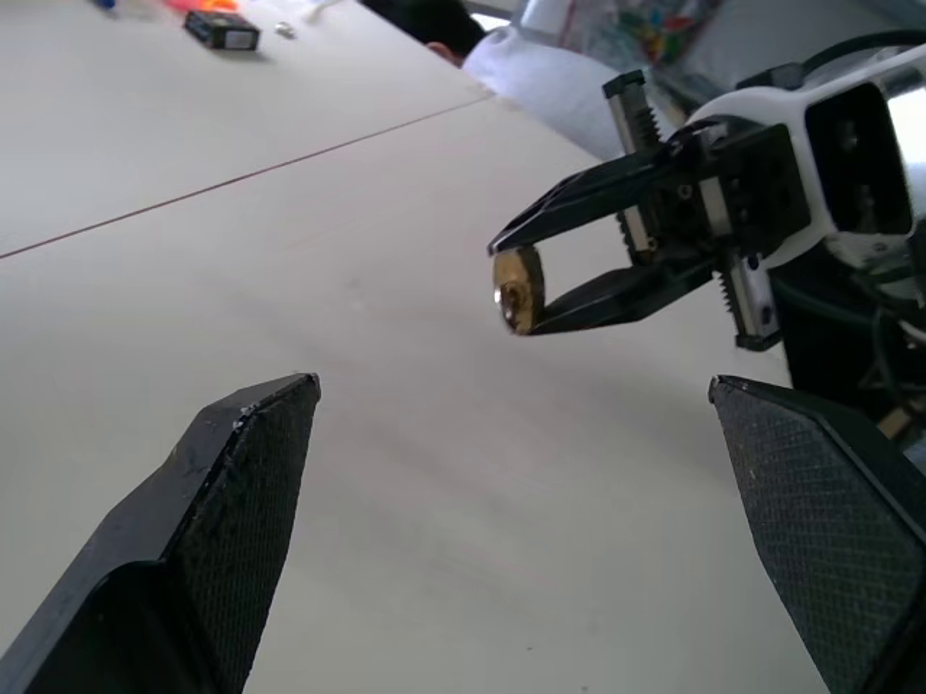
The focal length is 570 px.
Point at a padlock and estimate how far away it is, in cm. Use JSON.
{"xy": [517, 289], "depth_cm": 16.8}
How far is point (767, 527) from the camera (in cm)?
8.2
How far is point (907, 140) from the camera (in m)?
0.168
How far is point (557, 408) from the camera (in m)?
0.284
